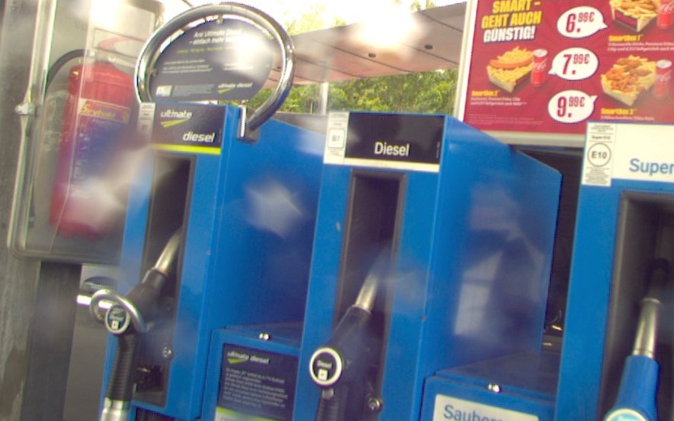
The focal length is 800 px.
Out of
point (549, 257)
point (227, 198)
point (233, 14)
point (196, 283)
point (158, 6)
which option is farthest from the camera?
point (196, 283)

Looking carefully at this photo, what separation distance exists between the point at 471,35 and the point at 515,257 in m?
0.39

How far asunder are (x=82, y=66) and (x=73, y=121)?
12 cm

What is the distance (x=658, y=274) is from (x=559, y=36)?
0.76 m

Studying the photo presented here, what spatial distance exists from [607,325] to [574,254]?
0.65 meters

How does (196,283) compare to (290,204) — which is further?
(196,283)

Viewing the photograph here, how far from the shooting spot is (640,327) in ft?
7.26

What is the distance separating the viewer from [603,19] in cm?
130

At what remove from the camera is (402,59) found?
14.8 m

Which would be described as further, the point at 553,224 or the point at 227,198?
the point at 553,224

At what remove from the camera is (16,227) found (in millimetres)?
1979

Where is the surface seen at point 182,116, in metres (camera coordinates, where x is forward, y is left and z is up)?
(1.42, 0.27, 0.16)

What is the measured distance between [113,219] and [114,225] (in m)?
0.04

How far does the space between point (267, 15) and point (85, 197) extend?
0.65 metres

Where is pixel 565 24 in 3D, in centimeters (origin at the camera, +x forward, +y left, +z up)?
(130, -37, 29)

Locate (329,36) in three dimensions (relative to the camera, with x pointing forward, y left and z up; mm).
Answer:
(13817, 144, 2899)

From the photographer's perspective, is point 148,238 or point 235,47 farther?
point 148,238

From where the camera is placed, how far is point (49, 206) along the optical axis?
187 centimetres

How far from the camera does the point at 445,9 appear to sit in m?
1.29

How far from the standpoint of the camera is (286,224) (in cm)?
155

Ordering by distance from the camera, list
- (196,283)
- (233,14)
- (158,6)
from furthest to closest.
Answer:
(196,283) → (158,6) → (233,14)

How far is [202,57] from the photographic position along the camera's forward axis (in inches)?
59.1

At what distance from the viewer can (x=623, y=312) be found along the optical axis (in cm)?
221
